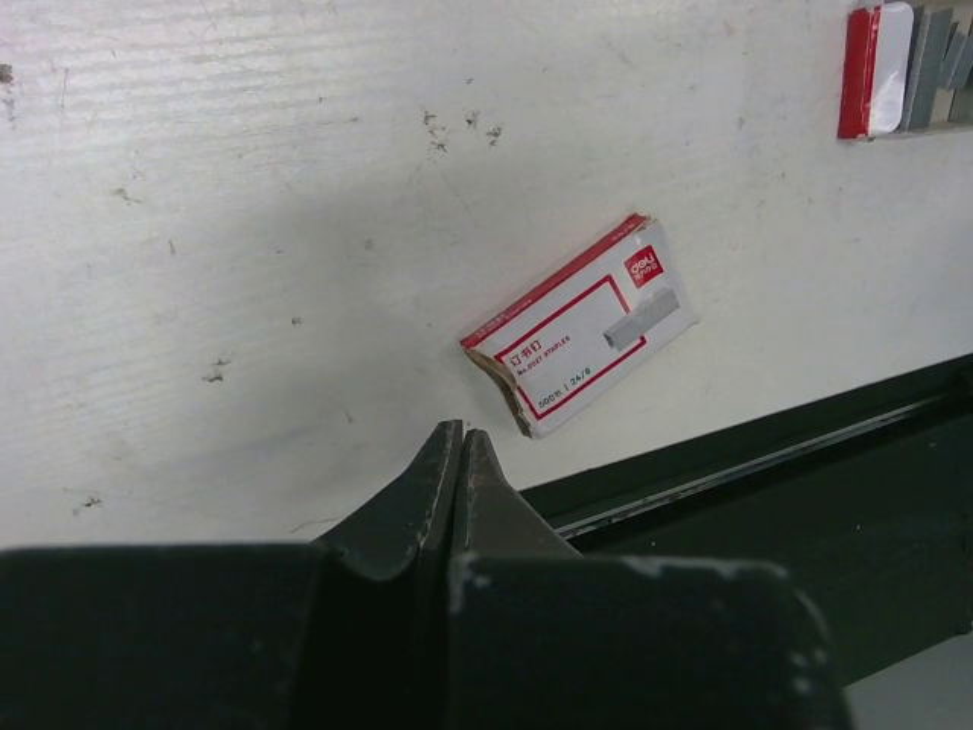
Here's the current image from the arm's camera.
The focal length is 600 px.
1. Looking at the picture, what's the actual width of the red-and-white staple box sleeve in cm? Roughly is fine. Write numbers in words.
four centimetres
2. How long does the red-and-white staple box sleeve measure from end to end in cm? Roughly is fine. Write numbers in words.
six centimetres
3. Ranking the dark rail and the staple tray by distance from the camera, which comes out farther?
the dark rail
